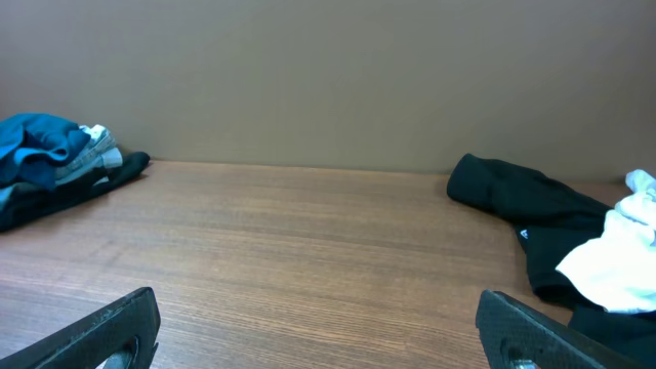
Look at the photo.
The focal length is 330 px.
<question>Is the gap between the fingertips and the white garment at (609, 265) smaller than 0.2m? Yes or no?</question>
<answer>no</answer>
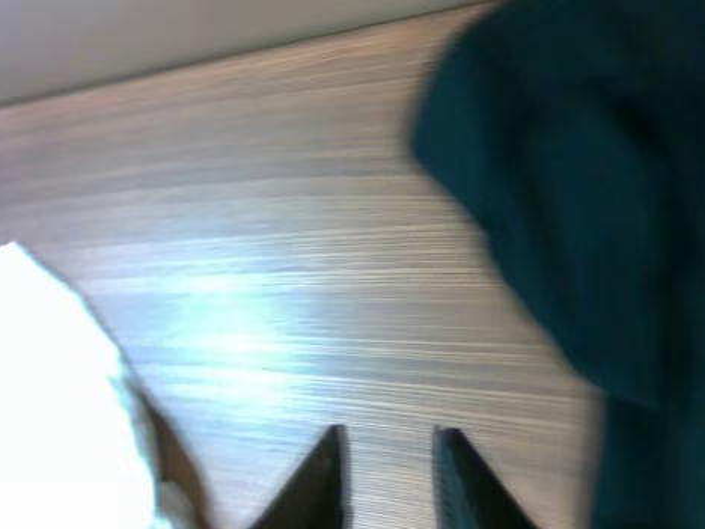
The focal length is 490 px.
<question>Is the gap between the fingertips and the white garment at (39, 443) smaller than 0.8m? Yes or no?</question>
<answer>yes</answer>
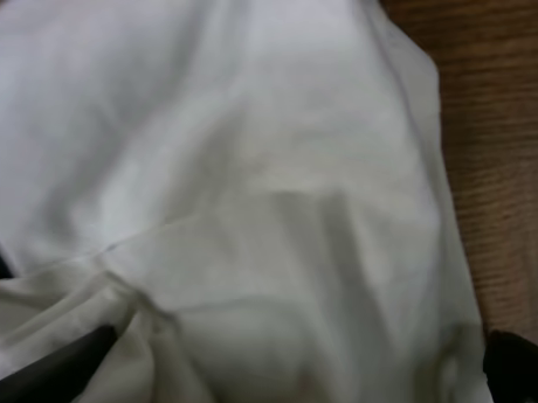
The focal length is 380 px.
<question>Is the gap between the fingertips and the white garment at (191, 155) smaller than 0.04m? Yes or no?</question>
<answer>no</answer>
